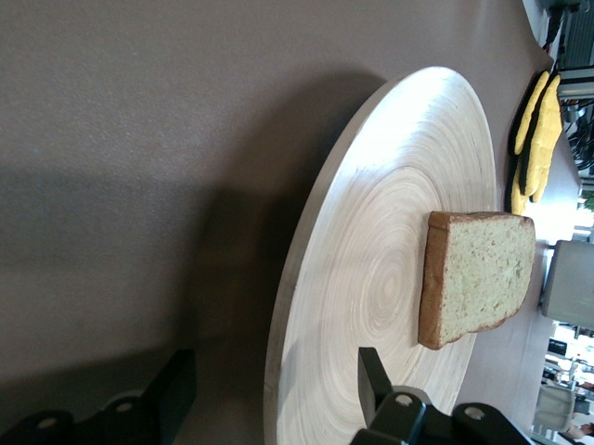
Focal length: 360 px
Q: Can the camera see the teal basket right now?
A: no
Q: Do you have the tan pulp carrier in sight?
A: no
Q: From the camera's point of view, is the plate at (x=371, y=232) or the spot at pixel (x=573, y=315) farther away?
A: spot at pixel (x=573, y=315)
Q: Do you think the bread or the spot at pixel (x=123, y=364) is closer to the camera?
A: spot at pixel (x=123, y=364)
